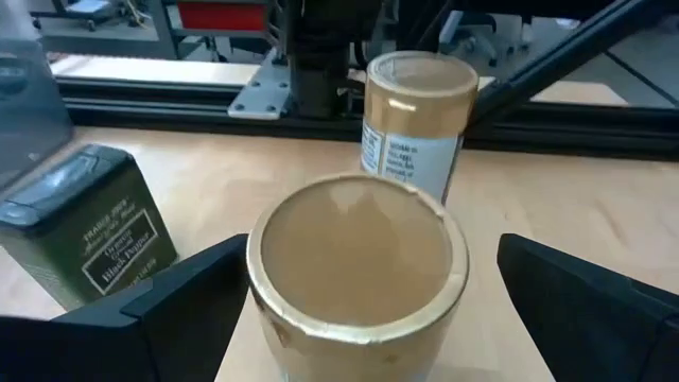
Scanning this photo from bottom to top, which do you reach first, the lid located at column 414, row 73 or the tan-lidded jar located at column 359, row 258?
the tan-lidded jar
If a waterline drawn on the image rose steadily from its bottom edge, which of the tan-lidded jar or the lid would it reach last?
the lid
